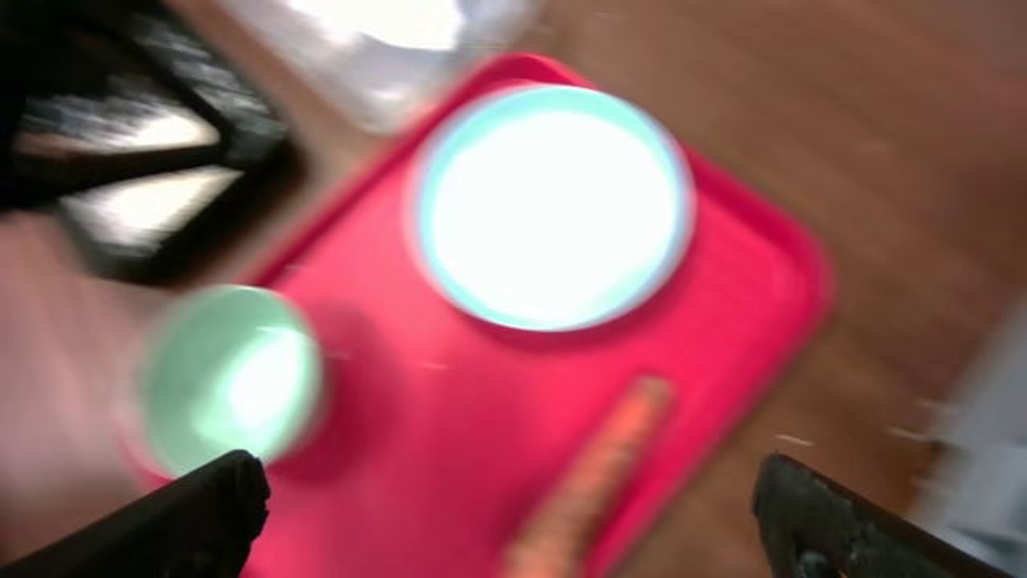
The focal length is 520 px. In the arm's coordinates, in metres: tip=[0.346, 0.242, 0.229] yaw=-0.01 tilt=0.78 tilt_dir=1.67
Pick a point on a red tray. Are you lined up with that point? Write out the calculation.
Red tray: at (472, 400)
Spot straight below the gripper: (550, 477)
Gap right in the image ≈ -0.049 m
Gap up in the image ≈ 0.048 m
Image right, in the arm's axes = (cos(yaw), sin(yaw)) = (cos(-0.01), sin(-0.01)) = (1.000, -0.010)
Image up, in the arm's axes = (-sin(yaw), cos(yaw)) = (0.010, 1.000)
Move = gap right · image right + gap up · image up = -0.049 · (1.000, -0.010) + 0.048 · (0.010, 1.000) = (-0.049, 0.048) m
Goal = tip + move = (0.346, 0.242) + (-0.049, 0.048) = (0.297, 0.290) m
Distance to move = √((-0.049)² + 0.048²) = 0.069 m
Lined up (within 0.02 m)? 0.069 ≥ 0.02, so no
